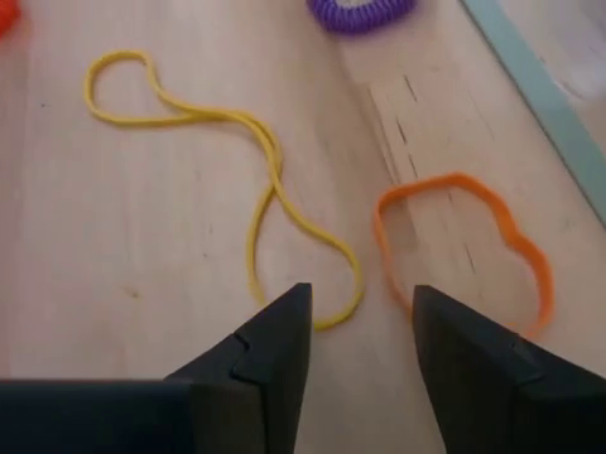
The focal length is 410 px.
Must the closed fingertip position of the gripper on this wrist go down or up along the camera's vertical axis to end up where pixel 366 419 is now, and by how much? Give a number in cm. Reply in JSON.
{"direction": "down", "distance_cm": 3.3}

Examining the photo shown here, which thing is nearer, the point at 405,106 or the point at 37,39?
the point at 405,106

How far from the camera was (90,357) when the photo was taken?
12.0 cm

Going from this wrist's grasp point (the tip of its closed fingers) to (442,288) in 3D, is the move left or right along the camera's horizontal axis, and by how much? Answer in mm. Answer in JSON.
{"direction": "right", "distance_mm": 25}

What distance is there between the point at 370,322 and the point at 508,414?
62 millimetres

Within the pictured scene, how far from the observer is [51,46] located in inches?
7.00

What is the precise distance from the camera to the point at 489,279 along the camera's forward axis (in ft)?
0.406

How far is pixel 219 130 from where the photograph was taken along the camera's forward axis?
0.506 feet

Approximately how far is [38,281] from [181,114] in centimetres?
7.5

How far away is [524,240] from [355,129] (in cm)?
7.0

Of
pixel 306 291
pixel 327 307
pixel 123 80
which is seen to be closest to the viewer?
pixel 306 291

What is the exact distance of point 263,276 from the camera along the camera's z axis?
128 millimetres

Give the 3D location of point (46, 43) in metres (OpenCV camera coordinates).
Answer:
(-0.108, -0.077, 0.179)

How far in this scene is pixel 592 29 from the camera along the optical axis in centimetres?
17.1

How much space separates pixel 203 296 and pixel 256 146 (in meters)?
0.057

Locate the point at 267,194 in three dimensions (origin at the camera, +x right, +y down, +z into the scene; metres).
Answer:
(-0.012, -0.011, 0.140)

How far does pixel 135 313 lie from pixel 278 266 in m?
0.044

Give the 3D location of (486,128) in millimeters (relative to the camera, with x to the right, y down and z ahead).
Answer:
(69, -37, 150)

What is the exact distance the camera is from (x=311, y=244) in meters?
0.132

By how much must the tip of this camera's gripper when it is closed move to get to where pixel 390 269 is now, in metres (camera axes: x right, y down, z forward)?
(0.010, -0.006, 0.019)

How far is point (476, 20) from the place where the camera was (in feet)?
0.576

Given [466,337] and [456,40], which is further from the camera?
[456,40]

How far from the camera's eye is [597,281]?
12.1cm

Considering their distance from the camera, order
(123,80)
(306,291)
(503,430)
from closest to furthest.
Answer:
(503,430), (306,291), (123,80)

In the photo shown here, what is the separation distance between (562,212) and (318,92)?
0.324 ft

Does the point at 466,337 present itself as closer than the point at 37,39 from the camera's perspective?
Yes

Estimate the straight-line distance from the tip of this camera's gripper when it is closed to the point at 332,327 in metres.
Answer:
0.018
